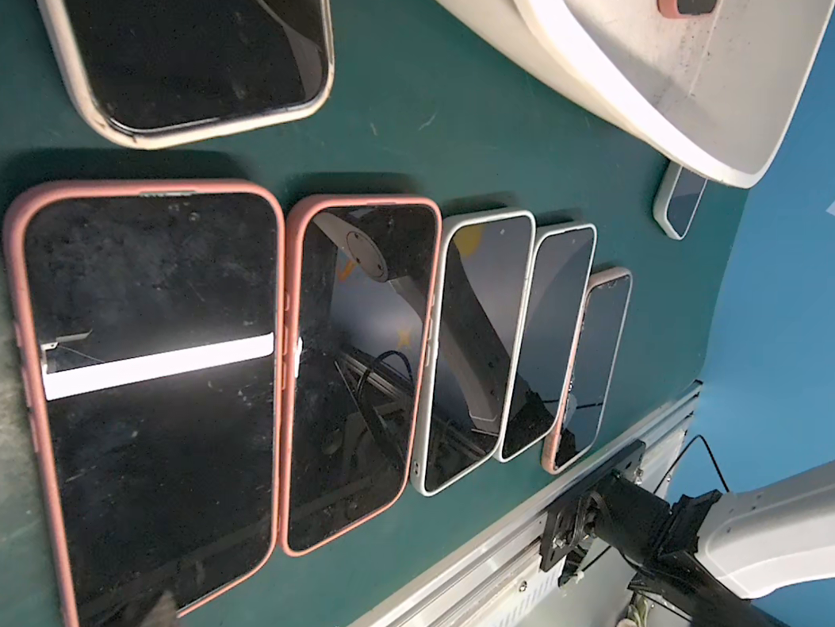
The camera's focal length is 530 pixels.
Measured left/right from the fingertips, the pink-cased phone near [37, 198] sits 3.8 in left.
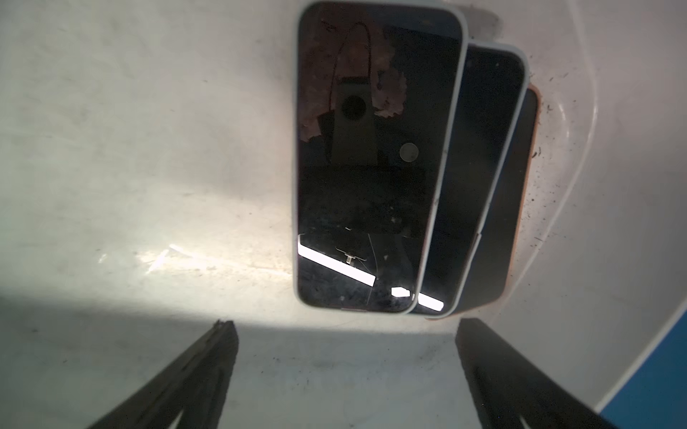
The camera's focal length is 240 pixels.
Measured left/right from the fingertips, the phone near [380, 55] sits 0.6 in right.
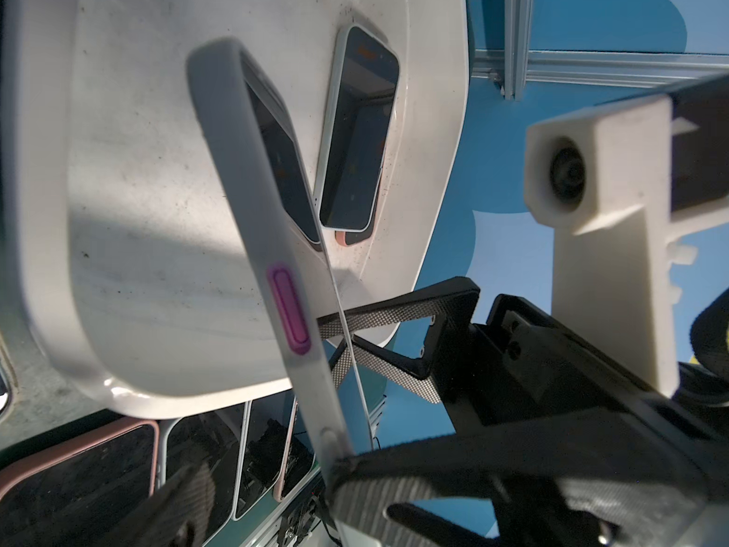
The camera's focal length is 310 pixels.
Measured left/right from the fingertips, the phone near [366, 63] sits 0.5 in right.
